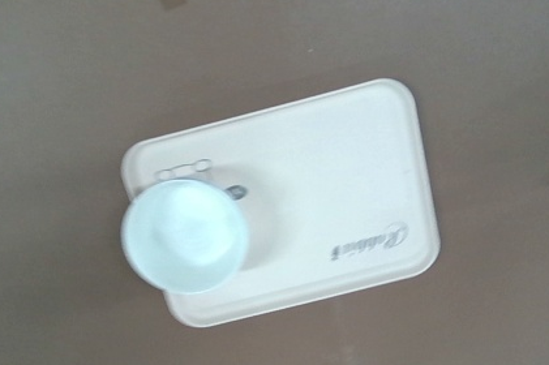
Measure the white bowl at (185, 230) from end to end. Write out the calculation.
True size ≈ 12.6 cm
Opposite edges: (121, 236), (248, 236)
Size in pixels = 248 − 121 = 127 px
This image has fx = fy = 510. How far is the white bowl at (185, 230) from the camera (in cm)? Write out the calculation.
Distance = focal length × true size ÷ size in pixels = 510 × 12.6 ÷ 127 = 50.6 cm
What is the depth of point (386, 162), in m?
0.533
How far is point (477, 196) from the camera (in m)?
0.550
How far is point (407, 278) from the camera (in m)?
0.576
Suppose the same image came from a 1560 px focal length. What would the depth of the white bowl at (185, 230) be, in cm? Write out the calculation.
Distance = focal length × true size ÷ size in pixels = 1560 × 12.6 ÷ 127 = 154.8 cm
